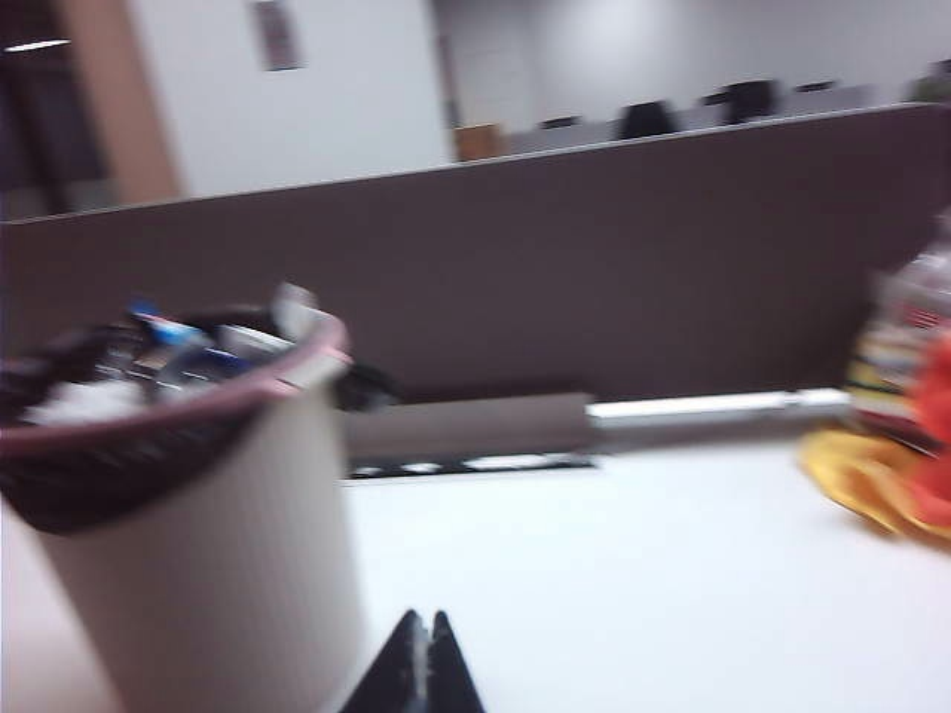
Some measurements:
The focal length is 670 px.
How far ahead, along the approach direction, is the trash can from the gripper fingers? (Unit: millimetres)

214 mm

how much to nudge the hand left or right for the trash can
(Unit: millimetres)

left 162 mm

